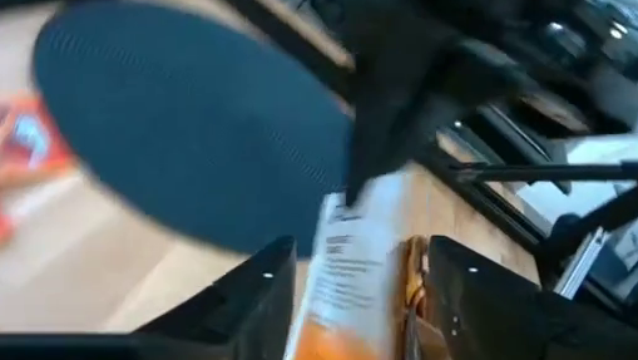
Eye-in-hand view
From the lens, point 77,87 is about 34.8 centimeters away.
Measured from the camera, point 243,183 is 38.7 centimeters away.
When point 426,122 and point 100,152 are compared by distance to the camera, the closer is point 426,122.
